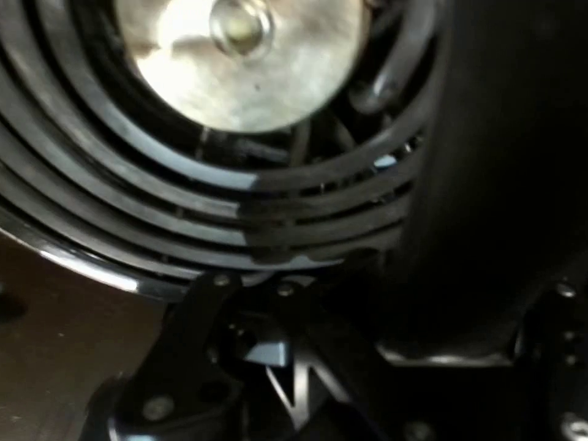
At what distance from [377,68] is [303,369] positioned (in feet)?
0.258

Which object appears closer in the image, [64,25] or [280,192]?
[64,25]

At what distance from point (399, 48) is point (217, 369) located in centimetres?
8.8

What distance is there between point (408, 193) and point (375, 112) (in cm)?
3.1

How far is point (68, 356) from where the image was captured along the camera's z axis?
0.216m

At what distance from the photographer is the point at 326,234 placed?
0.503ft

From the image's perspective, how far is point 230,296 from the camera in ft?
0.370

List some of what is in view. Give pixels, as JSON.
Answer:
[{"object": "long black handle", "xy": [506, 171]}]

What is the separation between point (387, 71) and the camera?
0.117m

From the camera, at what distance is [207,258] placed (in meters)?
0.160

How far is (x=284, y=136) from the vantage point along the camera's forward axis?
0.135 metres

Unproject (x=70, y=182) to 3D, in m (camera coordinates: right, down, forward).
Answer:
(-0.069, -0.012, 0.143)

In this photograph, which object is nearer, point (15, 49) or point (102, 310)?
point (15, 49)

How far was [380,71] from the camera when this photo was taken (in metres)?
0.118

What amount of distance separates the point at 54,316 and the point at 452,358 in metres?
0.168

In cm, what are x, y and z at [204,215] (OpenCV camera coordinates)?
(-3.0, -0.2, 15.2)

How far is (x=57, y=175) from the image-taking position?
141 mm
